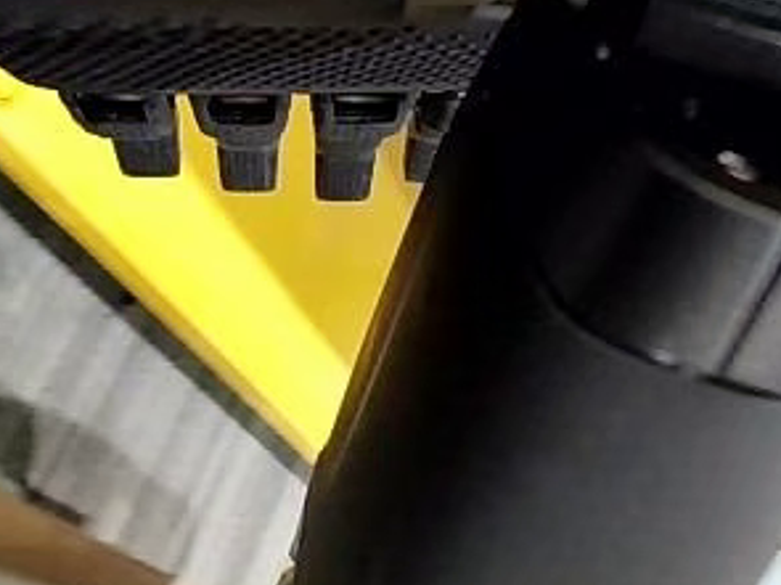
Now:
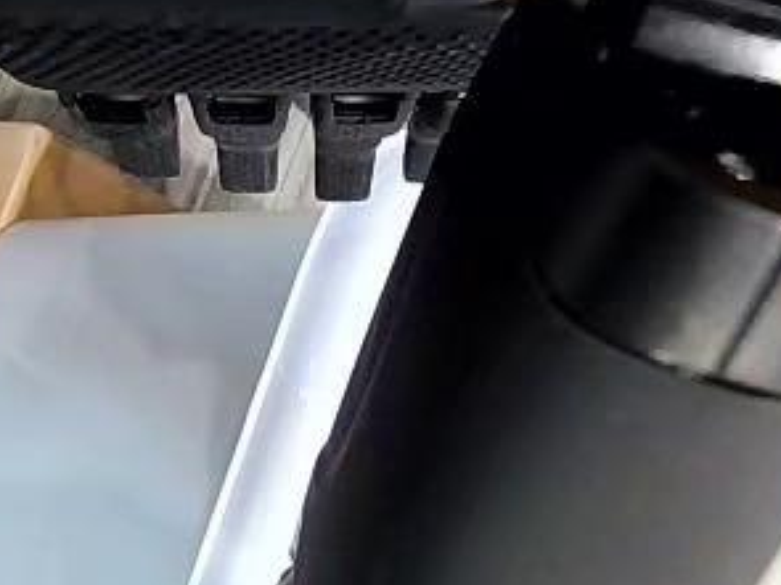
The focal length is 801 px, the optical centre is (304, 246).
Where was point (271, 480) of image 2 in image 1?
out of view
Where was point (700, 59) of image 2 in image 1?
on the gripper
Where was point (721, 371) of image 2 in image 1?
on the gripper
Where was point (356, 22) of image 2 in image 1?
on the gripper
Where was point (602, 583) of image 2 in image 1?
on the gripper
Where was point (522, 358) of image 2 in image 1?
on the gripper
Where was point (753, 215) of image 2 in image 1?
on the gripper
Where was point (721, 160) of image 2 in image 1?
on the gripper
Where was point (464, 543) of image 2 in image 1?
on the gripper
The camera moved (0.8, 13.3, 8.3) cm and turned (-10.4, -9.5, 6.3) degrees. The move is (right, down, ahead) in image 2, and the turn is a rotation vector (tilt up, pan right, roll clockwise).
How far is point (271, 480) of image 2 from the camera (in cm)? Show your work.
In image 1: out of view, so can't triangulate
Depth ≈ 28.9 cm
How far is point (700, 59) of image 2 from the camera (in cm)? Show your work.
In image 1: it moves with the camera, so can't triangulate
Depth ≈ 5.3 cm
